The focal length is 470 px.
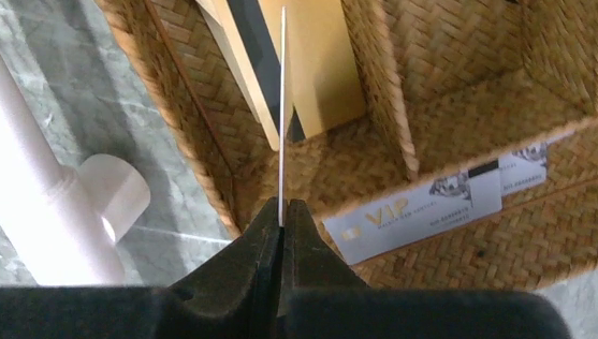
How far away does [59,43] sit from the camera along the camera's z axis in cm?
20.4

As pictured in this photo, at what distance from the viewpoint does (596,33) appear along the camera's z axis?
179mm

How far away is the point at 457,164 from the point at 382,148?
4.0cm

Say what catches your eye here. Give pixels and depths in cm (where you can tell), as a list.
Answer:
- woven basket (193, 139): 18.5 cm
- gold card (270, 0): 20.2 cm
- pale VIP card (420, 209): 28.1 cm
- thin card (285, 97)

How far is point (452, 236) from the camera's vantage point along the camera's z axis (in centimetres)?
29.7

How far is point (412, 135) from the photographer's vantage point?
0.23 metres

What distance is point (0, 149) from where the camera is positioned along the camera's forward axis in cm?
16.9

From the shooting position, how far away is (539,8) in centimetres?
21.2

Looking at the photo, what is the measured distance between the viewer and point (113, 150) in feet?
0.78

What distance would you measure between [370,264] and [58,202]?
188mm

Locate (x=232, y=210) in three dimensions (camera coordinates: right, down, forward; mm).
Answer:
(-29, 18, 208)

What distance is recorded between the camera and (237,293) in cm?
7.4

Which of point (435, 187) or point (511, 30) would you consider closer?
point (511, 30)

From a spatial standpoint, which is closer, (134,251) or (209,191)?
(209,191)

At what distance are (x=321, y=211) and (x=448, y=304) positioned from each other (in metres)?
0.17

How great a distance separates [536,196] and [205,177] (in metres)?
0.22

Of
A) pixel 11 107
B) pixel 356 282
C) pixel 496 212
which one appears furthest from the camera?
pixel 496 212

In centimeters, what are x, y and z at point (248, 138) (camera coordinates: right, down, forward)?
(-2.6, -1.6, 24.4)
